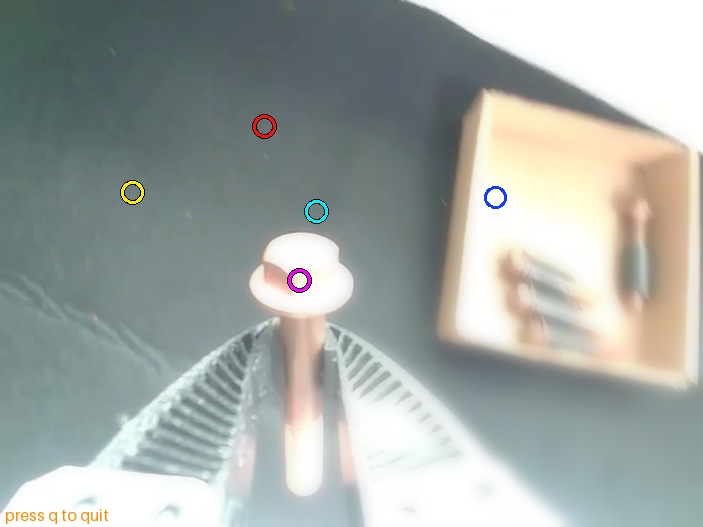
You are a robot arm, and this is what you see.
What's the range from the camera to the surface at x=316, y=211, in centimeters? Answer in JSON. {"value_cm": 31.5}
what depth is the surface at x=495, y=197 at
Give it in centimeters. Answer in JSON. {"value_cm": 33.0}
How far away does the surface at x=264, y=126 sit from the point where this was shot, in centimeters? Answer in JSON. {"value_cm": 32.0}
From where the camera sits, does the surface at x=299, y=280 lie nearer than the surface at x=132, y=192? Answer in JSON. {"value": true}
